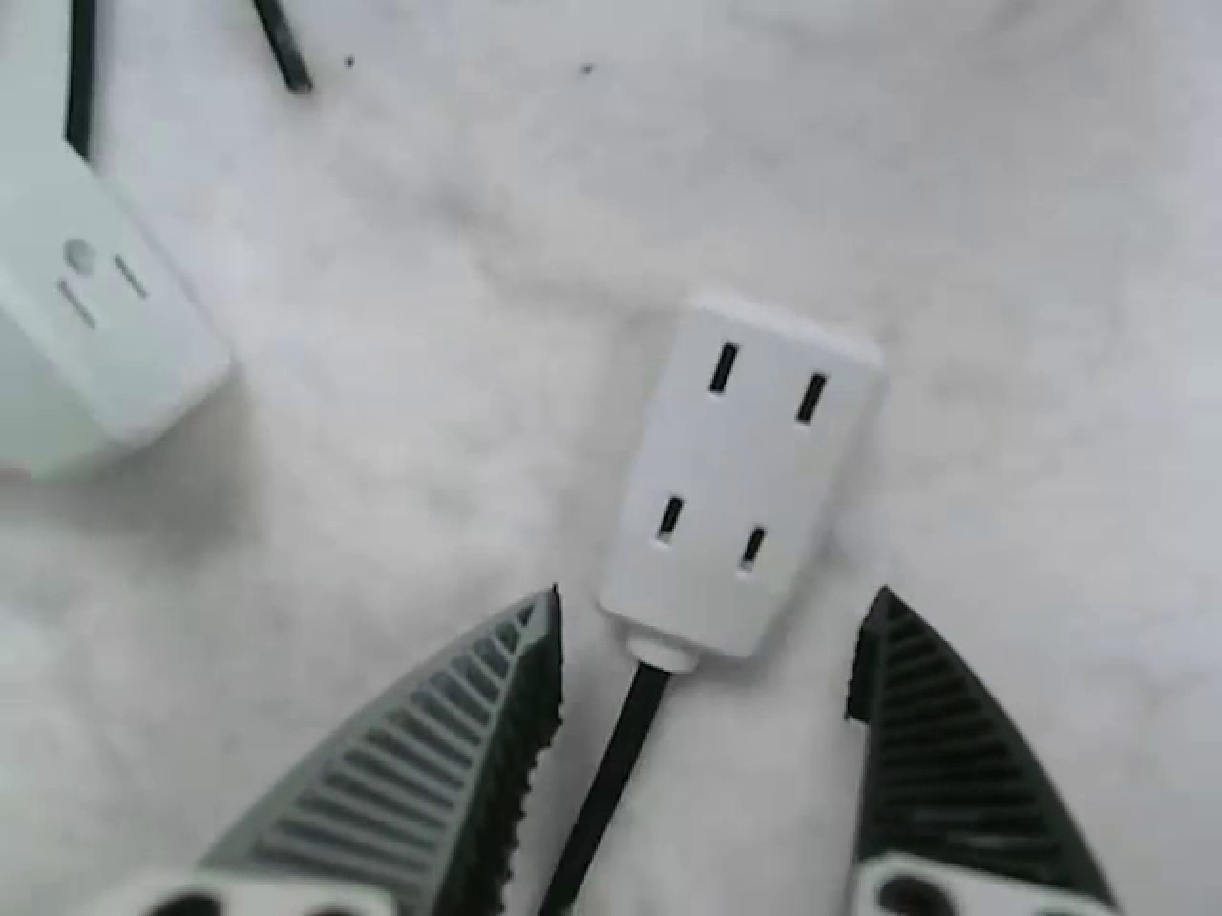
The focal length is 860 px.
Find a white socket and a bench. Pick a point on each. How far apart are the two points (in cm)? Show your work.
White socket: pixel (734, 478), depth ~ 12.0 cm
Bench: pixel (1012, 172), depth ~ 12.4 cm
Offset across the image ~ 5.9 cm
Depth offset = 12.4 - 12.0 = 0.4 cm
Distance = sqrt(offset across the image**2 + depth offset**2) = sqrt(5.9**2 + 0.4**2) = 5.9 cm
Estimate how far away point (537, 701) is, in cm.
11.3
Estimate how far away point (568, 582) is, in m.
0.146
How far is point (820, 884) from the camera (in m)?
0.151
